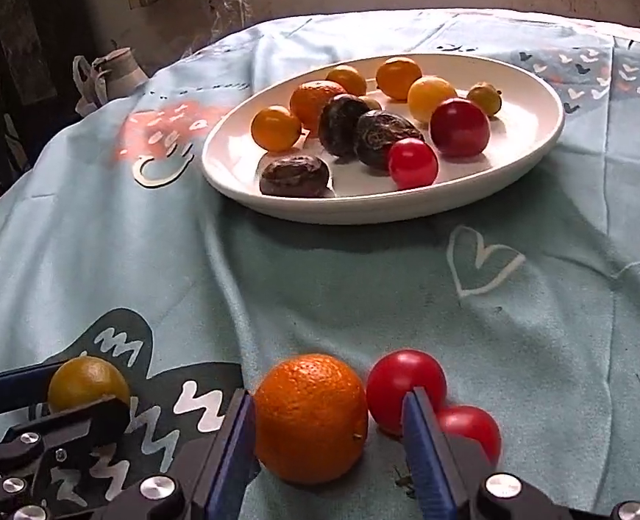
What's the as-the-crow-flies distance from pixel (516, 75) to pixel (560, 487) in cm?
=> About 31 centimetres.
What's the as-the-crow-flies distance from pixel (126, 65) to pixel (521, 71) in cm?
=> About 101 centimetres.
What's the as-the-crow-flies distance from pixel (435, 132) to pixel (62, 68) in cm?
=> About 161 centimetres.
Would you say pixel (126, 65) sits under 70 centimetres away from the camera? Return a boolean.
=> False
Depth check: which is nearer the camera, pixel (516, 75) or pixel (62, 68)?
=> Pixel (516, 75).
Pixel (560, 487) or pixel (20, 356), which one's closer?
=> Pixel (560, 487).
